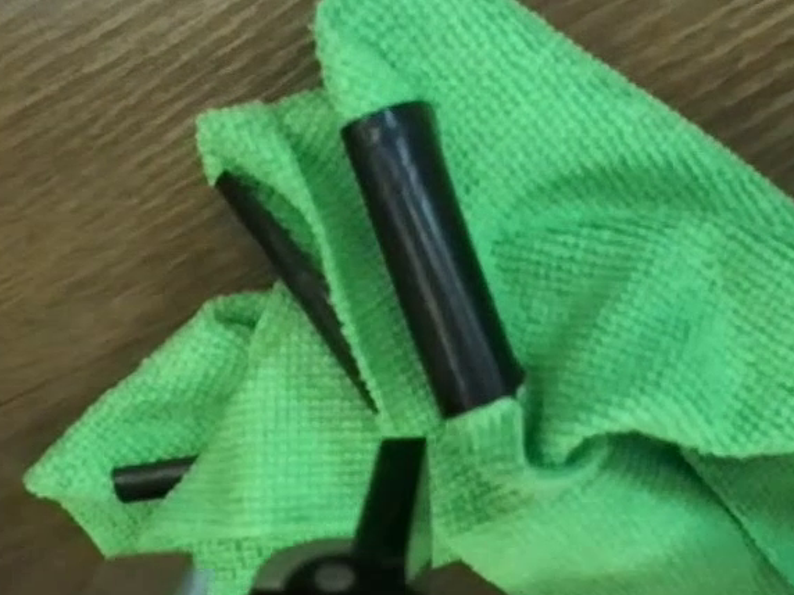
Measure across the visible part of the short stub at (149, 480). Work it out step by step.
Real span: about 1.4 cm
Endpoints: (112, 487), (183, 475)
Apparent span = sqrt((183 - 112)^2 + (487 - 475)^2) = 72 px
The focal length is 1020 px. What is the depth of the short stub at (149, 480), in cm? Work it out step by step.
Distance = focal length * real span / apparent span = 1020 * 1.4 / 72 = 19.8 cm
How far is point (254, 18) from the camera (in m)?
0.190
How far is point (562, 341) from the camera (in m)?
0.178
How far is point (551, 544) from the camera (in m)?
0.182
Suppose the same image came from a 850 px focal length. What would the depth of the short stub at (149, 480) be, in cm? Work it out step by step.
Distance = focal length * real span / apparent span = 850 * 1.4 / 72 = 16.5 cm
